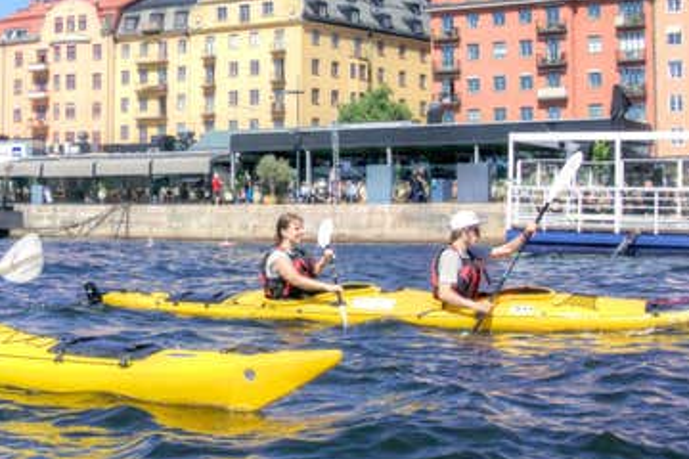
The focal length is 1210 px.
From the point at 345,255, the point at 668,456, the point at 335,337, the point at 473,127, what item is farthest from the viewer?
the point at 473,127

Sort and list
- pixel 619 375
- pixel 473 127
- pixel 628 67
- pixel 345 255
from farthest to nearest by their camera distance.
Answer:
1. pixel 628 67
2. pixel 473 127
3. pixel 345 255
4. pixel 619 375

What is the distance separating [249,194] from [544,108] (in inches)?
1003

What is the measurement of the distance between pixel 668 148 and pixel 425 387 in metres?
60.8

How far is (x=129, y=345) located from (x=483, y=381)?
3.37m

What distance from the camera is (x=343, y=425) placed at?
948 cm

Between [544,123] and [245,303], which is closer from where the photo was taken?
[245,303]

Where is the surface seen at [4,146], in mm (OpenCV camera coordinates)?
(-17968, -4362, 62563)

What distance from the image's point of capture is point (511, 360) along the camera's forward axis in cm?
1283

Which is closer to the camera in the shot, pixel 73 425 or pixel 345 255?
pixel 73 425

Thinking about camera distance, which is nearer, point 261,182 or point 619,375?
point 619,375

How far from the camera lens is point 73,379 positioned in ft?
33.4

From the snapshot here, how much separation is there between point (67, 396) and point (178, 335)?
4601 mm

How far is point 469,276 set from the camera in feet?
48.3

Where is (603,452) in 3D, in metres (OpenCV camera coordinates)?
(1.81, 1.55, 8.78)

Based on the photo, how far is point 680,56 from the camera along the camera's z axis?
7239cm

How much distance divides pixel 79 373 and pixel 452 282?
18.8 ft

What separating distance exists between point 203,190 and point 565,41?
24636 mm

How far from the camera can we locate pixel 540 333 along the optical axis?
14310mm

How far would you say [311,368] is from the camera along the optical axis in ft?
31.9

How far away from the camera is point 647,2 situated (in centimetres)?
7337

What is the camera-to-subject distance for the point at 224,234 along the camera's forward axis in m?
55.2

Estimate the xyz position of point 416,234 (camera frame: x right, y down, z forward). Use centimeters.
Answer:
(293, 17, 5020)
